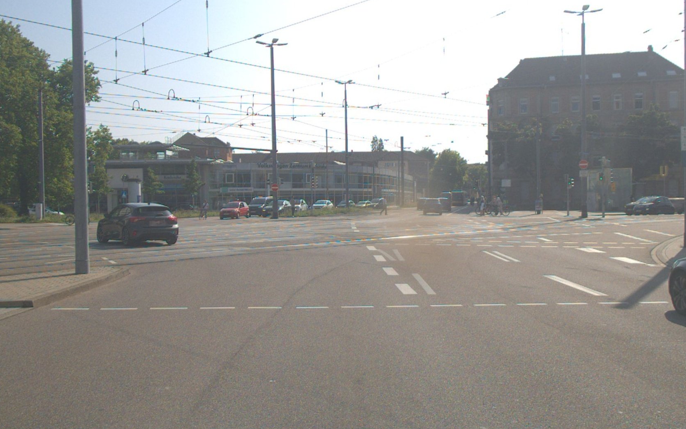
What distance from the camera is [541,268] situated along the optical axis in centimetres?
1554

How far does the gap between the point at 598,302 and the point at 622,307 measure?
1.97 ft

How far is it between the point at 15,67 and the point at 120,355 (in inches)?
2716

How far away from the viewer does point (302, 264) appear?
16.2 metres

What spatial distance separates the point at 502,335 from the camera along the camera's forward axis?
7.86 meters

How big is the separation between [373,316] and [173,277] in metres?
5.78

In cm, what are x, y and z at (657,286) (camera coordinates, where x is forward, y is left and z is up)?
(1271, -601, -131)

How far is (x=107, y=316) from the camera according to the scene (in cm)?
896

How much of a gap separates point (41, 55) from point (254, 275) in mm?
73892

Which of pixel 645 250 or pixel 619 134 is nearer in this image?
pixel 645 250

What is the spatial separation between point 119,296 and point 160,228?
1213 cm

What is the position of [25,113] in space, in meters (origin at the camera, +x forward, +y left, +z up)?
(63.60, 30.52, 9.26)

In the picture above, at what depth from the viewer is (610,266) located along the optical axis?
16.2 meters

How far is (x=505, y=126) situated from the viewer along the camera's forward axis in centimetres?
7969

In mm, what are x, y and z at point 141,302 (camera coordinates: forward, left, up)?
(9940, 3011, -1258)

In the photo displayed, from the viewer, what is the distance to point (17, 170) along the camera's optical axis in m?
71.9

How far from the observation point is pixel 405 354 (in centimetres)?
673

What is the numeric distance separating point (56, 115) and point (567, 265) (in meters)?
61.9

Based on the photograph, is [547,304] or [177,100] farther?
[177,100]

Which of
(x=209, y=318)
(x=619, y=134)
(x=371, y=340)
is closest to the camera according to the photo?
(x=371, y=340)

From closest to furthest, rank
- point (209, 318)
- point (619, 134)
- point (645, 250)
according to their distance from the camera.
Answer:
1. point (209, 318)
2. point (645, 250)
3. point (619, 134)

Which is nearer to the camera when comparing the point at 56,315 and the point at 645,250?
the point at 56,315

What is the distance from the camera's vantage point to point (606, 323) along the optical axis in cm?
867
